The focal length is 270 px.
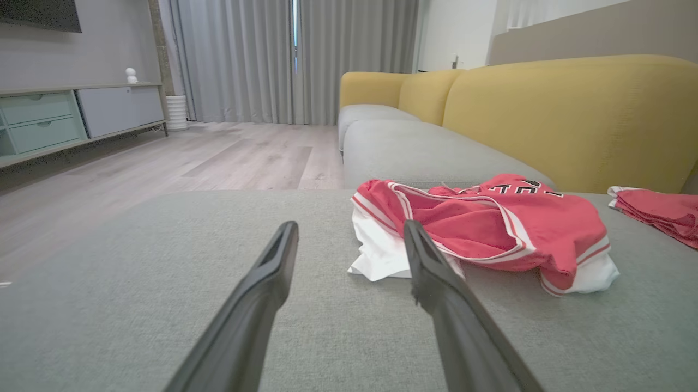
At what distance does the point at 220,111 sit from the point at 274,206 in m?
3.774

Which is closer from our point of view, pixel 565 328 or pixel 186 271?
pixel 565 328

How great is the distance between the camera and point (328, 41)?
3.307 metres

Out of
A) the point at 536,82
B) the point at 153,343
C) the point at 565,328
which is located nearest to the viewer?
the point at 153,343

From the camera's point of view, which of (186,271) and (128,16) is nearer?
(186,271)

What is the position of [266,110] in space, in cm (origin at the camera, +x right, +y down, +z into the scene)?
(-112.3, -132.7, 359.9)

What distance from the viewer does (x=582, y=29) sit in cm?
103.8

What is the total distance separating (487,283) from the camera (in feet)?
0.849

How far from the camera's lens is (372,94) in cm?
273.8

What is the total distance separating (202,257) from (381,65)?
12.282 feet

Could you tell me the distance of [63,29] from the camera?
5.685ft

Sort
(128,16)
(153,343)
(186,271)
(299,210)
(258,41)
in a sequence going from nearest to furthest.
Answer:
(153,343) < (186,271) < (299,210) < (128,16) < (258,41)

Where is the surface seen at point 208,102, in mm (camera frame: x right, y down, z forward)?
(-1877, -1410, 3498)

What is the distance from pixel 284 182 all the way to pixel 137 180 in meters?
0.863

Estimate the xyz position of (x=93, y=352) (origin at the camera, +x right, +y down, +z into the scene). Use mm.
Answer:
(-191, 108, 187)

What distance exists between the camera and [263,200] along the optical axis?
1.408ft

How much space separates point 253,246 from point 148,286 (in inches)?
4.09

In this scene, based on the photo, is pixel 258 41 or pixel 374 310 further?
pixel 258 41

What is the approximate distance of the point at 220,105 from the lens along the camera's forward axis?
3.526m

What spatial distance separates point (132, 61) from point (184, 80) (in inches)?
34.35

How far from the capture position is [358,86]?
2.719 meters

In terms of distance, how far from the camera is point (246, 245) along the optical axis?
12.07 inches

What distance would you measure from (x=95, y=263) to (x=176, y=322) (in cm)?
15.7
